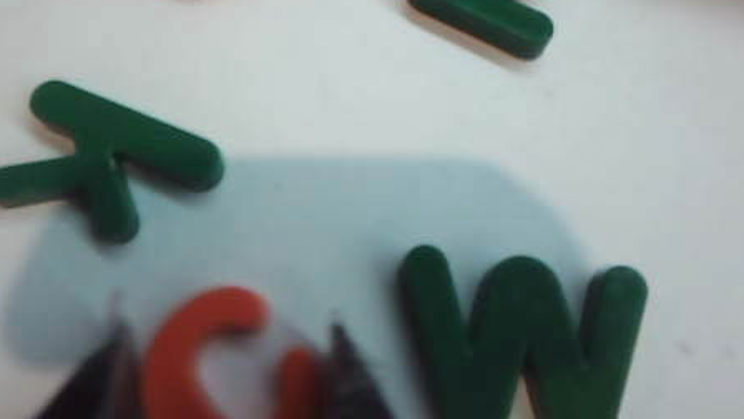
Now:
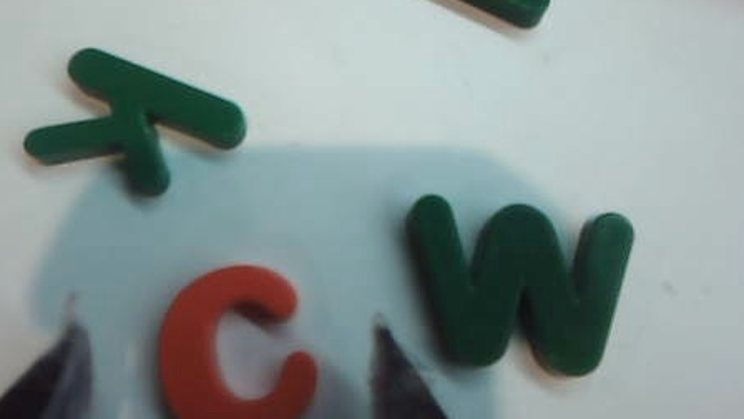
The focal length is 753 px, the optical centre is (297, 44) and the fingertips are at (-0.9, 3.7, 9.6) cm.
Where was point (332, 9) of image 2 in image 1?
[319, 38]
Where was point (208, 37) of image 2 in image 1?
[184, 68]
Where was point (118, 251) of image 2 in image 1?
[82, 304]
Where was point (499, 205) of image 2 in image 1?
[498, 257]
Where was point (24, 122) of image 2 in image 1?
out of view
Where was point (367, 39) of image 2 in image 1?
[357, 70]
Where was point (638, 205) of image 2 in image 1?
[649, 257]
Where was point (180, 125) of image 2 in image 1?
[150, 165]
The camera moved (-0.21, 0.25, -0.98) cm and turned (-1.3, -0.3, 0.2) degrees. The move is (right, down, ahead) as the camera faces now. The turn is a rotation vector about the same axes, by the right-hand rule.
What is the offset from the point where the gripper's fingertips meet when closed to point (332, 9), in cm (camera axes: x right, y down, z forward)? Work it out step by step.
In image 1: (319, 38)
Lens distortion: small
With the camera's turn undone = (319, 38) rotated by (1.3, 0.3, -0.2) degrees = (323, 21)
Disparity in y = 21 - 9 = 12 px
Pixels from centre = 21 - 44 = -23 px
Depth = (focal length * move down - pixels from centre * move ahead) / disparity = (753 * 0.25 - (-23) * (-0.98)) / 12 = (188.25 - 22.54) / 12 = 165.71 / 12 = 13.8 cm
Right of the camera = (x - centre x) * depth / focal length = (332 - 297) * 13.8 / 753 = 0.6 cm
Down from the camera = (y - centre y) * depth / focal length = (9 - 44) * 13.8 / 753 = -0.6 cm
From the fingertips = (right, down, depth) - fingertips = (0.6, -0.6, 13.8) - (-0.9, 3.7, 9.6) = (1.5, -4.3, 4.2) cm
Would the fingertips close on that exact spot? no
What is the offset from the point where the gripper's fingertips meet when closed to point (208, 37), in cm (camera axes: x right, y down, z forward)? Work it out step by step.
In image 1: (184, 68)
Lens distortion: small
With the camera's turn undone = (184, 68) rotated by (1.3, 0.3, -0.2) degrees = (188, 51)
Disparity in x = 188 - 208 = -20 px
Pixels from centre = 188 - 297 = -109 px
Depth = (focal length * move right - pixels from centre * move ahead) / disparity = (753 * (-0.21) - (-109) * (-0.98)) / (-20) = (-158.13 - 106.82) / (-20) = -264.95 / (-20) = 13.2 cm
Right of the camera = (x - centre x) * depth / focal length = (208 - 297) * 13.2 / 753 = -1.6 cm
Down from the camera = (y - centre y) * depth / focal length = (37 - 44) * 13.2 / 753 = -0.1 cm
From the fingertips = (right, down, depth) - fingertips = (-1.6, -0.1, 13.2) - (-0.9, 3.7, 9.6) = (-0.7, -3.8, 3.6) cm
Would the fingertips close on that exact spot? no
